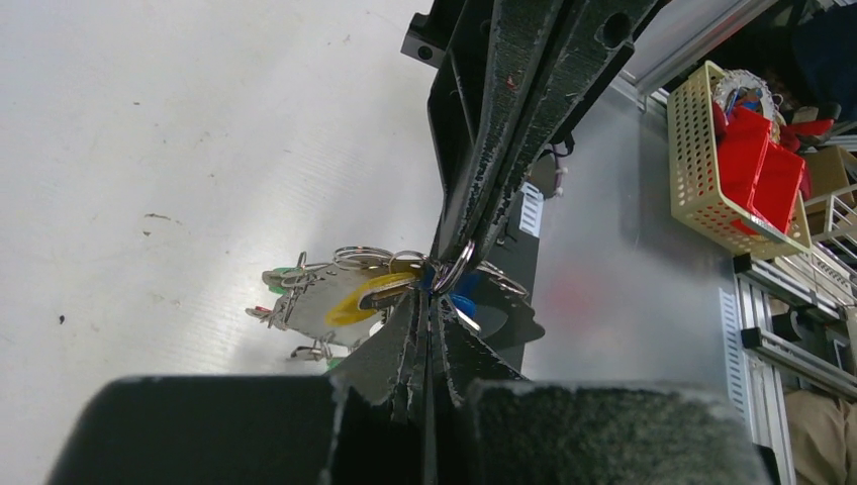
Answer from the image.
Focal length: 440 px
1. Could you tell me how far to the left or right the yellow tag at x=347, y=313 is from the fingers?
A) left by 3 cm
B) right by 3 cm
A
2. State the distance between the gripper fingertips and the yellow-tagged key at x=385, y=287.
2 cm
